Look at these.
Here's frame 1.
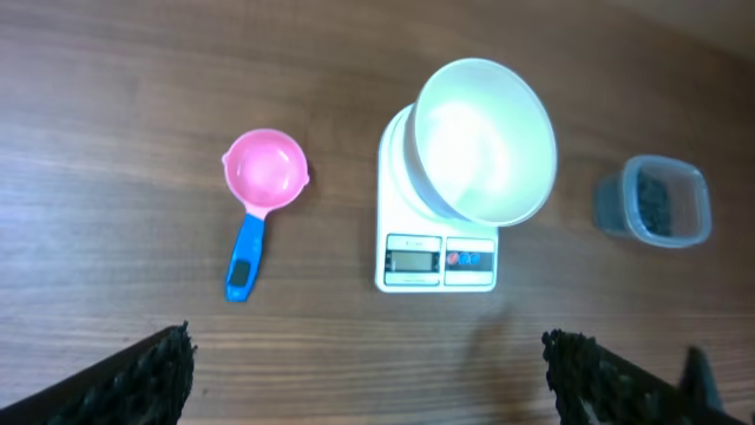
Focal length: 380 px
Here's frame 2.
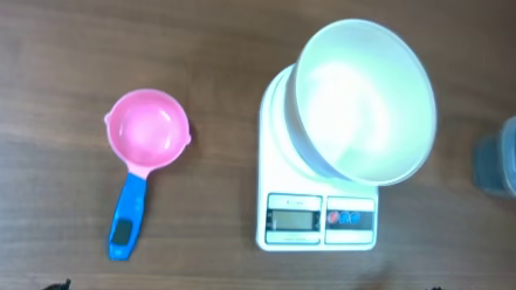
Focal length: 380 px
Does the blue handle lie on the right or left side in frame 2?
Left
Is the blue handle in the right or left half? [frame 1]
Left
